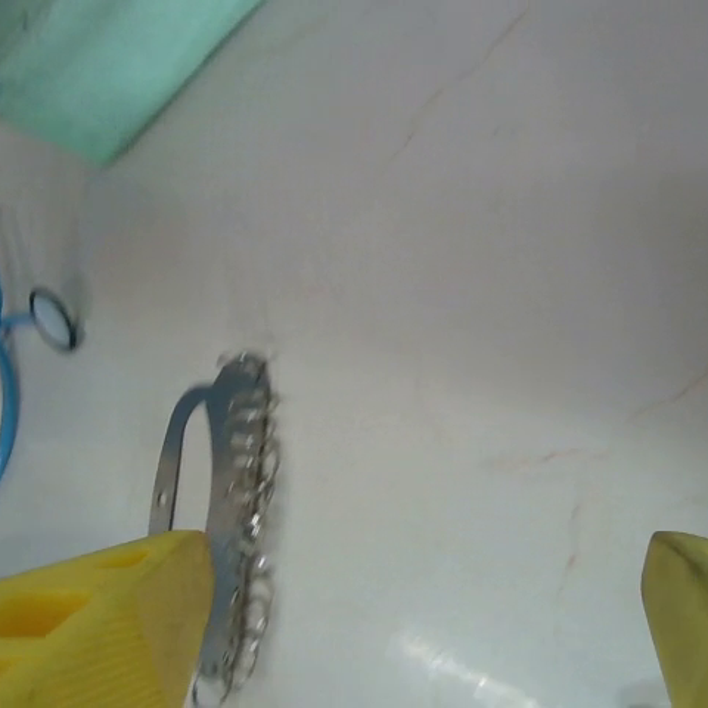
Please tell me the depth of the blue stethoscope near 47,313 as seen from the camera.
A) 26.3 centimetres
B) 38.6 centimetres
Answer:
B
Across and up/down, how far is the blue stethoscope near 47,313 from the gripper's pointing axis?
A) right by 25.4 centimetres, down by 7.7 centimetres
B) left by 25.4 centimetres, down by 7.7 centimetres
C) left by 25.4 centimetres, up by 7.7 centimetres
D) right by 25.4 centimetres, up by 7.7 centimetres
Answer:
B
